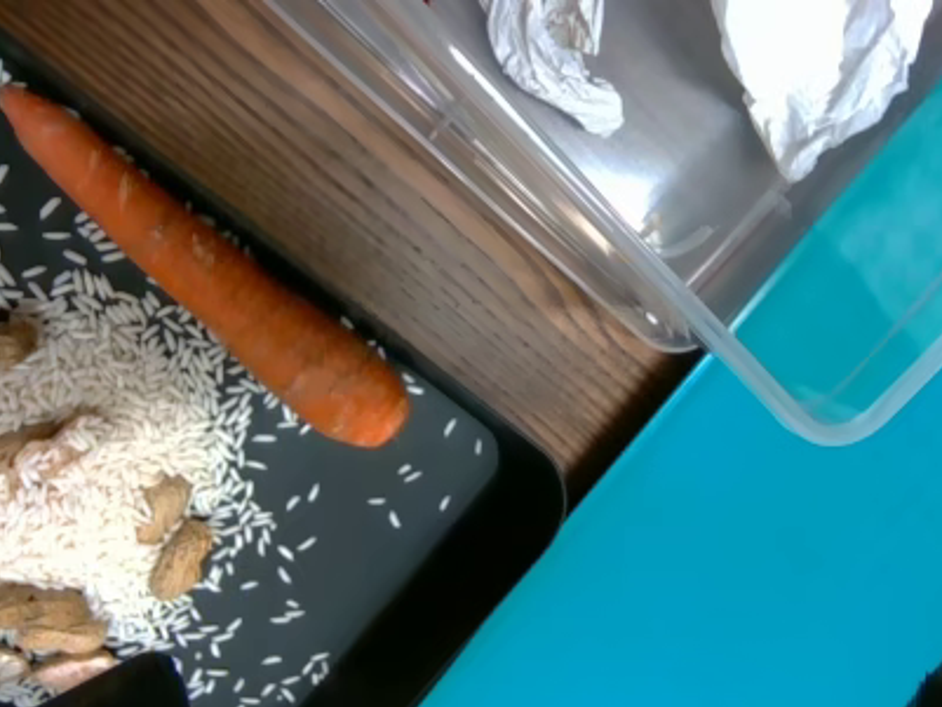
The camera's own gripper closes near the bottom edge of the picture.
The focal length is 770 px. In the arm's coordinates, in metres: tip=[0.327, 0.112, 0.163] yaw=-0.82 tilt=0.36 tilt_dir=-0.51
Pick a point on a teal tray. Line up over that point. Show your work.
Teal tray: at (668, 703)
Where the gripper would land: (383, 382)
Offset right in the picture ≈ 0.120 m
Offset up in the picture ≈ -0.169 m
Picture right, in the arm's axes = (cos(yaw), sin(yaw)) = (cos(-0.82), sin(-0.82)) = (0.682, -0.731)
Picture up, in the arm's axes = (-sin(yaw), cos(yaw)) = (0.731, 0.682)
Move = offset right * picture right + offset up * picture up = 0.120 * (0.682, -0.731) + (-0.169) * (0.731, 0.682) = (-0.042, -0.203) m
New position = tip + move = (0.327, 0.112) + (-0.042, -0.203) = (0.285, -0.091) m
Length of the move = sqrt((-0.042)^2 + (-0.203)^2) = 0.207 m
Lined up already (within 0.02 m)? 0.207 >= 0.02, so no
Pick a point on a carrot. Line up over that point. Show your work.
Carrot: at (301, 353)
Where the gripper would land: (383, 382)
Offset right in the picture ≈ -0.022 m
Offset up in the picture ≈ 0.009 m
Picture right, in the arm's axes = (cos(yaw), sin(yaw)) = (cos(-0.82), sin(-0.82)) = (0.682, -0.731)
Picture up, in the arm's axes = (-sin(yaw), cos(yaw)) = (0.731, 0.682)
Move = offset right * picture right + offset up * picture up = -0.022 * (0.682, -0.731) + 0.009 * (0.731, 0.682) = (-0.008, 0.022) m
New position = tip + move = (0.327, 0.112) + (-0.008, 0.022) = (0.319, 0.134) m
Length of the move = sqrt((-0.008)^2 + 0.022^2) = 0.023 m
Lined up already (within 0.02 m)? 0.023 >= 0.02, so no
